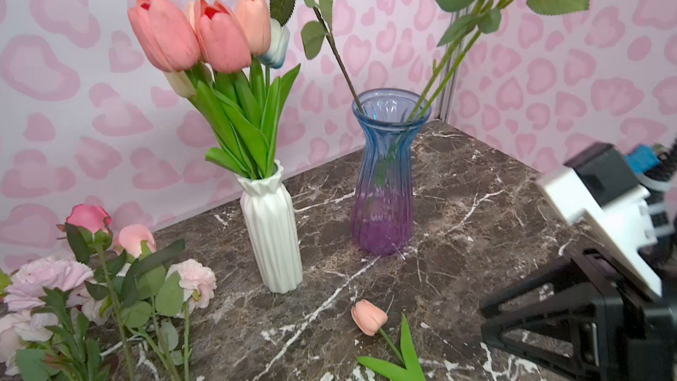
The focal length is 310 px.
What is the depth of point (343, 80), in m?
0.671
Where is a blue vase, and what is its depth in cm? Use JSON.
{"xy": [383, 198], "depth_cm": 44.4}
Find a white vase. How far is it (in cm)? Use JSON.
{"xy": [266, 202], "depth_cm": 35.1}
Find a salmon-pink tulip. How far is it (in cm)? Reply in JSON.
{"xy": [158, 21], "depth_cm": 20.3}
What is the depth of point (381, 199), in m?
0.444
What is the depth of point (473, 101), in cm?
84.4
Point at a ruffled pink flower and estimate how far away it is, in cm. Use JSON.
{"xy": [195, 275], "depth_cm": 42.4}
